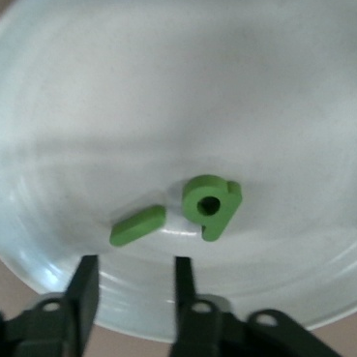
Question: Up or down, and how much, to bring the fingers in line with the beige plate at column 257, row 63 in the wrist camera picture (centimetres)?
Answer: 9.1 cm up.

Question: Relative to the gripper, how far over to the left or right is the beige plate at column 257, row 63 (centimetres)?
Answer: 4.6 cm to the right.

